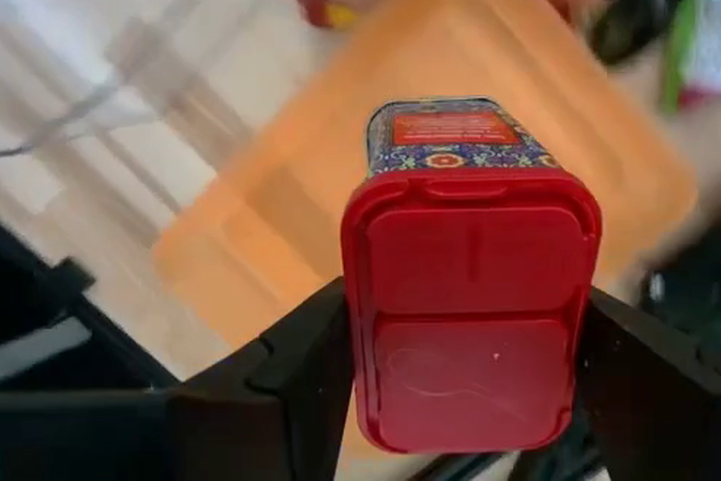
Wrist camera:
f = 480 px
The span of the red lid located at <470, 240> from edge to edge is 43 mm.
Going straight from the red lid located at <470, 240> to the orange board located at <464, 35> covers 242 mm.
Between the orange board located at <464, 35> and the red lid located at <470, 240>, the object deeper in the scene is the orange board.
